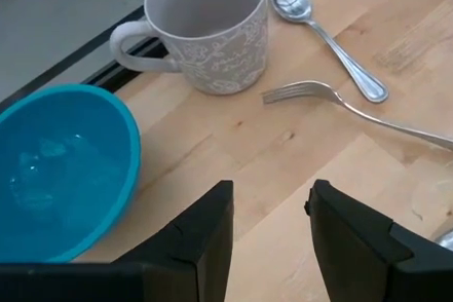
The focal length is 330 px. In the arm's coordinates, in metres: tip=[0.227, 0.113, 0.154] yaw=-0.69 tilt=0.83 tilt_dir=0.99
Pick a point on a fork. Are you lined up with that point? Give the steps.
Fork: pixel (316, 89)
Spot straight below the gripper: (284, 263)
Error right in the image: about 0.040 m
Error up in the image: about 0.155 m
Image right, in the arm's axes = (cos(yaw), sin(yaw)) = (cos(-0.69), sin(-0.69)) = (0.771, -0.637)
Image up, in the arm's axes = (-sin(yaw), cos(yaw)) = (0.637, 0.771)
Move = error right * image right + error up * image up = 0.040 * (0.771, -0.637) + 0.155 * (0.637, 0.771) = (0.130, 0.094) m
Goal = tip + move = (0.227, 0.113) + (0.130, 0.094) = (0.357, 0.207) m
Length of the move = sqrt(0.130^2 + 0.094^2) = 0.160 m
Lined up (within 0.02 m)? 0.160 >= 0.02, so no
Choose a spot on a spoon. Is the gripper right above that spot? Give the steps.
Spoon: pixel (292, 3)
Spot straight below the gripper: (284, 263)
Error right in the image: about 0.025 m
Error up in the image: about 0.258 m
Image right, in the arm's axes = (cos(yaw), sin(yaw)) = (cos(-0.69), sin(-0.69)) = (0.771, -0.637)
Image up, in the arm's axes = (-sin(yaw), cos(yaw)) = (0.637, 0.771)
Move = error right * image right + error up * image up = 0.025 * (0.771, -0.637) + 0.258 * (0.637, 0.771) = (0.184, 0.183) m
Goal = tip + move = (0.227, 0.113) + (0.184, 0.183) = (0.411, 0.296) m
Length of the move = sqrt(0.184^2 + 0.183^2) = 0.260 m
Lined up (within 0.02 m)? 0.260 >= 0.02, so no
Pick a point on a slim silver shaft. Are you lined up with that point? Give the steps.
Slim silver shaft: pixel (371, 86)
Spot straight below the gripper: (284, 263)
Error right in the image: about 0.091 m
Error up in the image: about 0.154 m
Image right, in the arm's axes = (cos(yaw), sin(yaw)) = (cos(-0.69), sin(-0.69)) = (0.771, -0.637)
Image up, in the arm's axes = (-sin(yaw), cos(yaw)) = (0.637, 0.771)
Move = error right * image right + error up * image up = 0.091 * (0.771, -0.637) + 0.154 * (0.637, 0.771) = (0.168, 0.061) m
Goal = tip + move = (0.227, 0.113) + (0.168, 0.061) = (0.395, 0.174) m
Length of the move = sqrt(0.168^2 + 0.061^2) = 0.179 m
Lined up (within 0.02 m)? 0.179 >= 0.02, so no
